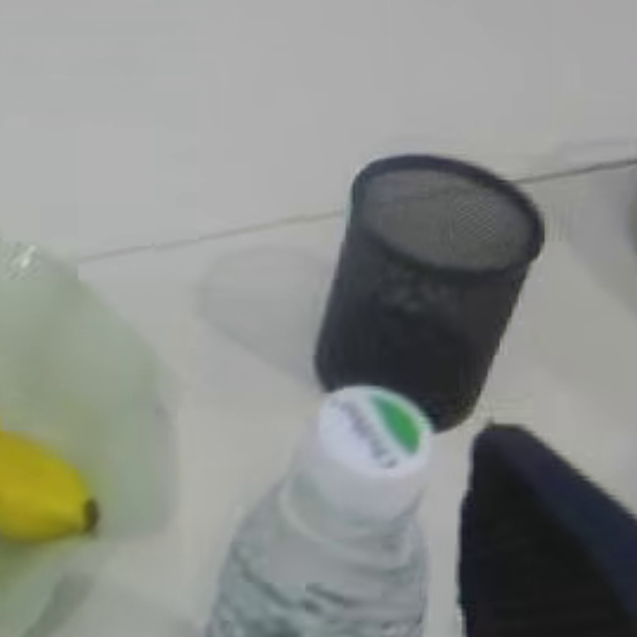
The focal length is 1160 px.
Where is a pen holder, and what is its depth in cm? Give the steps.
Location: (427, 278)
Edge pixels: (340, 254), (510, 319)
Span in pixels = √((510 - 340)² + (319 - 254)²) = 182 px
Physical span ≈ 7.7 cm
Depth = focal length · physical span / span in pixels = 1160 · 7.7 / 182 = 49.1 cm
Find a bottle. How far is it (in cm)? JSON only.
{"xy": [320, 609], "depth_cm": 31.1}
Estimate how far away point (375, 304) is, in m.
0.50
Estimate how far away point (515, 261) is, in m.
0.48
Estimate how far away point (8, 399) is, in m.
0.51
